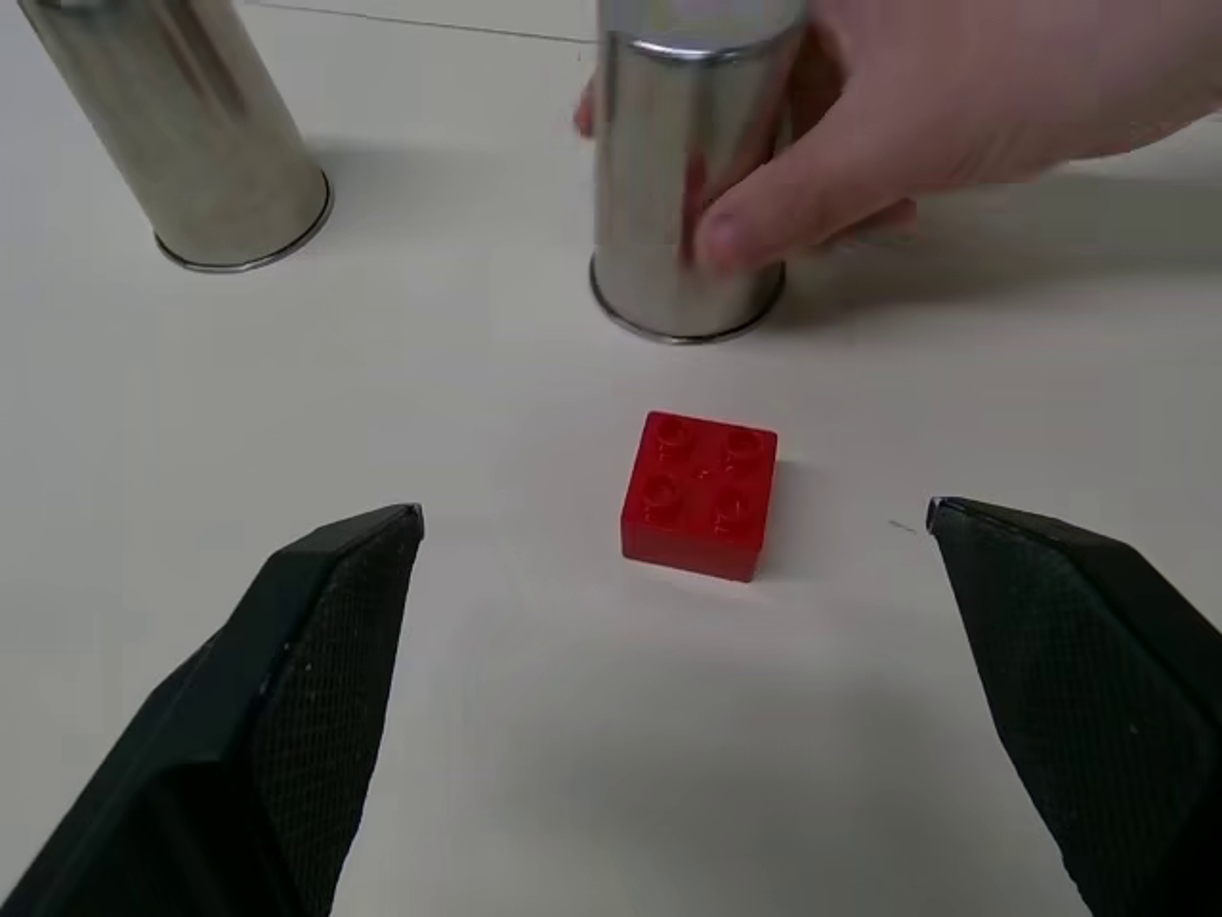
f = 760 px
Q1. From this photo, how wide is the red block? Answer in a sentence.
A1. I'd say 1.3 inches.

